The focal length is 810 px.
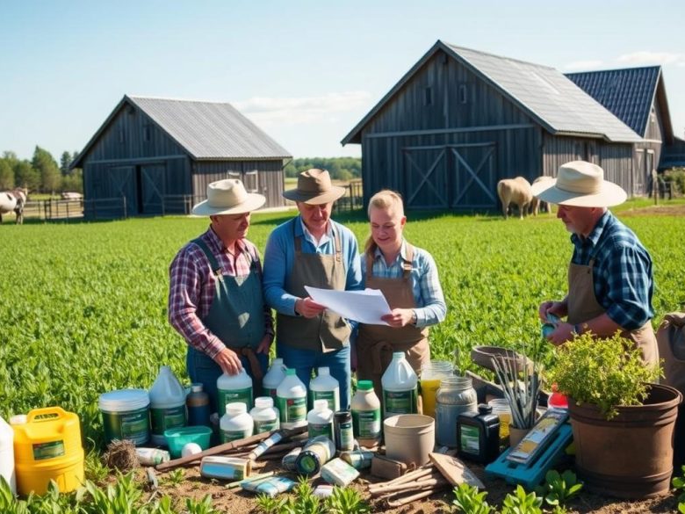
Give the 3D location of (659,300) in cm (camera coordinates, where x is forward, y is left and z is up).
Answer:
(1012, -393, -53)

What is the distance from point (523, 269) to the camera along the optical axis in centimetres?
1381

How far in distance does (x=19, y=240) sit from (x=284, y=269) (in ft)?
77.5

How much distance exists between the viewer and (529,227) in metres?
23.5

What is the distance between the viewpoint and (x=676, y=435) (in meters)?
4.46

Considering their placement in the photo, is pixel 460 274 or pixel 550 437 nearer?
pixel 550 437

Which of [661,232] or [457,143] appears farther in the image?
[457,143]

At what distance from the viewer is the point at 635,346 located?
4.80 metres

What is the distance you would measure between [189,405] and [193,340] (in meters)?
0.46

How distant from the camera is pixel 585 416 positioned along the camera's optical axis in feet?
13.2

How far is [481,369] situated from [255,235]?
18752mm

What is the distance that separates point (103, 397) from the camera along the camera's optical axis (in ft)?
15.9

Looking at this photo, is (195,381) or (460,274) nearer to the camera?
(195,381)

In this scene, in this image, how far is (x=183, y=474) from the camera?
14.9 feet

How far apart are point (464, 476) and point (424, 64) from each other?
28.3m

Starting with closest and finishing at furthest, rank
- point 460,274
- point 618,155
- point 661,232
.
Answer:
point 460,274, point 661,232, point 618,155

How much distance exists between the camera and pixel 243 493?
14.2 ft

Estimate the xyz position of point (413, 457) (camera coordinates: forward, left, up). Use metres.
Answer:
(4.38, -0.38, -1.09)

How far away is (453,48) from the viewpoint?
3029cm

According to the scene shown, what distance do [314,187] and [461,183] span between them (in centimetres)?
2620

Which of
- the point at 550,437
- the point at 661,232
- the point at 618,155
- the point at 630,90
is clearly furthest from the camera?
the point at 630,90

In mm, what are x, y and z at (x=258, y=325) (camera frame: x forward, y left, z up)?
(5292, 552, -450)

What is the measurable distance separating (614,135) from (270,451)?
33717 millimetres
